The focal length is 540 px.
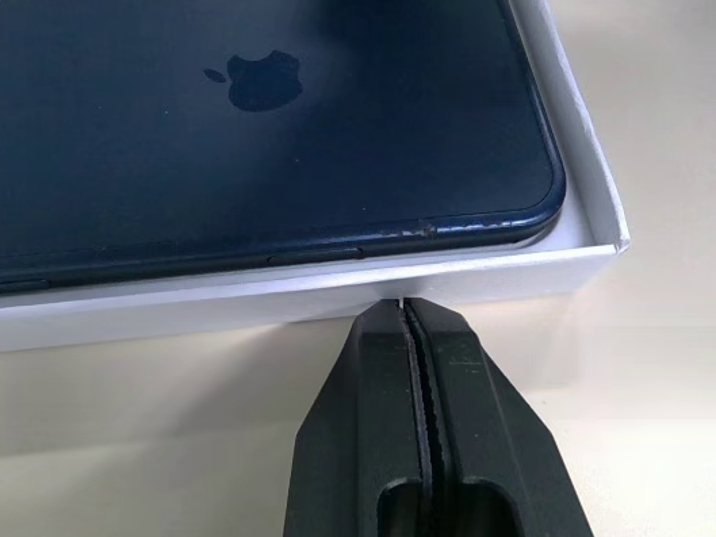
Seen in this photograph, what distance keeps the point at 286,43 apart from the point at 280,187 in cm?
3.7

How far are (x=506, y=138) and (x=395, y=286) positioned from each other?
3.8 cm

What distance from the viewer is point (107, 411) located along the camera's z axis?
9.4 centimetres

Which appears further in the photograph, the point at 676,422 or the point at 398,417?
the point at 676,422

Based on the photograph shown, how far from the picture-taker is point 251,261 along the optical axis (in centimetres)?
9.0

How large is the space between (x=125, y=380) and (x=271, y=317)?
29mm

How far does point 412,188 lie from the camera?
0.321 feet

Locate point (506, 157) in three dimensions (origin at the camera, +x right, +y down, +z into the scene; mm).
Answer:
(28, -21, 102)

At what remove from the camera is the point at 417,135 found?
0.10m

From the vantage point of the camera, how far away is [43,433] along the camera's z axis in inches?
3.61

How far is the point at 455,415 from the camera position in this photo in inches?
2.44

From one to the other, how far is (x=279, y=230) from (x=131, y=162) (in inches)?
1.23

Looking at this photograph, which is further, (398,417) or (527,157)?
(527,157)

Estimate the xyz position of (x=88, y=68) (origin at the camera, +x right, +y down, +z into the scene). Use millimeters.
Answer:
(-55, -41, 107)

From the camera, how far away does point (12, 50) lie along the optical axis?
0.11m

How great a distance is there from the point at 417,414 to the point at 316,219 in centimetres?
4.2

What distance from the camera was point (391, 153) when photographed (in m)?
0.10

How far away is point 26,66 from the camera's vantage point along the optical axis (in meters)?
0.11

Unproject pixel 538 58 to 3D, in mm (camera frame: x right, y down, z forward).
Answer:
(41, -48, 121)

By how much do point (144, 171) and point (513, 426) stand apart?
76 mm

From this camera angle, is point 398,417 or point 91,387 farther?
point 91,387
